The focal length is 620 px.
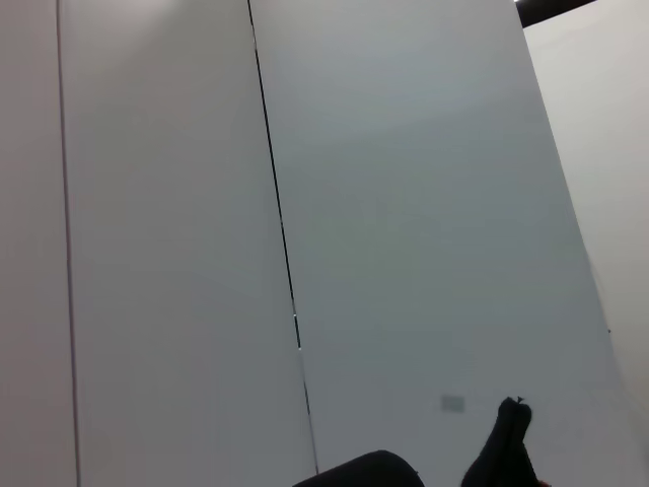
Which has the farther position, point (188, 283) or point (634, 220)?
point (634, 220)

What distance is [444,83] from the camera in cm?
92.1

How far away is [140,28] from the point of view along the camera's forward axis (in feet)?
2.448

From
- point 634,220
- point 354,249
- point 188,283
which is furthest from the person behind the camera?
point 634,220

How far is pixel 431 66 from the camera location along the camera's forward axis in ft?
3.058

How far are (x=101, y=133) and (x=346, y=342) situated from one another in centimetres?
41.9

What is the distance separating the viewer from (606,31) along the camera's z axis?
5.548 feet

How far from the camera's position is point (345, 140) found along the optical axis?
93.7 cm

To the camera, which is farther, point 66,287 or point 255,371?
point 255,371

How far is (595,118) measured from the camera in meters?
1.626

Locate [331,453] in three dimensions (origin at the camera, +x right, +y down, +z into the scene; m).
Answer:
(0.017, 0.269, 0.807)

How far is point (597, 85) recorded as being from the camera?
165.0 cm

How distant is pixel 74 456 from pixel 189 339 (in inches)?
7.32

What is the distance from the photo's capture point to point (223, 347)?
0.697 metres

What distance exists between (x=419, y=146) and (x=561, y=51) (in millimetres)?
1068

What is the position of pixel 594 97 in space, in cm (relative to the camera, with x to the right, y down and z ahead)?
(72.9, -39.1, 164.3)

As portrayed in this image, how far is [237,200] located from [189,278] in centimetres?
17.9
